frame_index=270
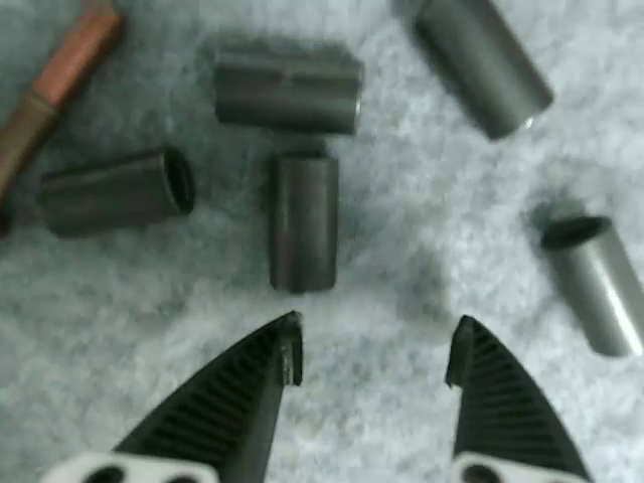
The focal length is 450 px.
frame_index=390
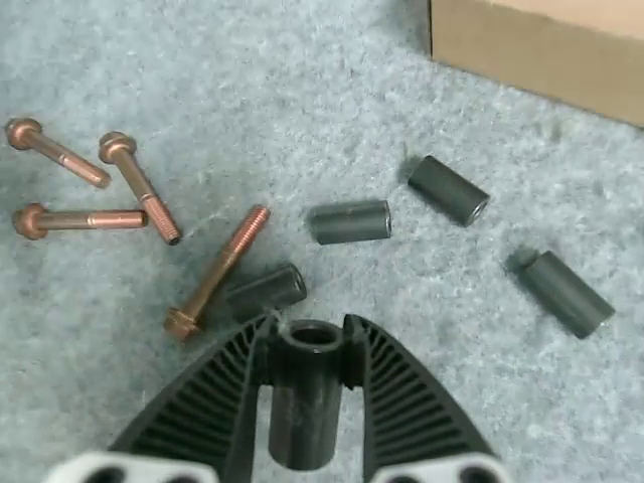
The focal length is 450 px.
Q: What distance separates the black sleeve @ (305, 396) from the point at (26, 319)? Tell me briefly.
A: Close to 20.4cm.
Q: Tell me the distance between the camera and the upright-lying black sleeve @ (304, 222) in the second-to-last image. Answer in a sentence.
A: The depth is 11.6cm.
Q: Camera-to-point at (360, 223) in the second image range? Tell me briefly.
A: About 20.3cm.
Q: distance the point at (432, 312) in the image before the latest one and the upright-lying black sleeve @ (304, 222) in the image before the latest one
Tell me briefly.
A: Close to 4.6cm.
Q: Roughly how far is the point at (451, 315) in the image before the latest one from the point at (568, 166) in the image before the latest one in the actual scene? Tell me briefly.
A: Around 5.0cm.
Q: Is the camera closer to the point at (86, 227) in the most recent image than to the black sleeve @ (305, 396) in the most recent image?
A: no
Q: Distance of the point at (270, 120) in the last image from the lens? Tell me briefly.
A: Maybe 24.8cm.
